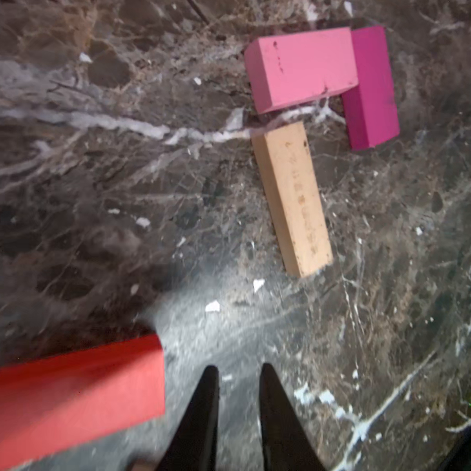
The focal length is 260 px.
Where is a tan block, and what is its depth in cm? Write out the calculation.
Location: (280, 148)
Endpoints: (276, 129), (311, 274)
Apparent size = sqrt((311 - 276)^2 + (274 - 129)^2) = 149 px
Real size ≈ 7.5 cm
Distance from the camera = focal length * real size / apparent size = 260 * 7.5 / 149 = 13.1 cm
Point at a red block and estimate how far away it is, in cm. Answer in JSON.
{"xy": [61, 401], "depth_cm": 9.9}
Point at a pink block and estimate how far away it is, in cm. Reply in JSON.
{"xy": [302, 66], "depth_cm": 13.1}
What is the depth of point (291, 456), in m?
0.058
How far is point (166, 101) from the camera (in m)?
0.119
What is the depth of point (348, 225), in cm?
17.7
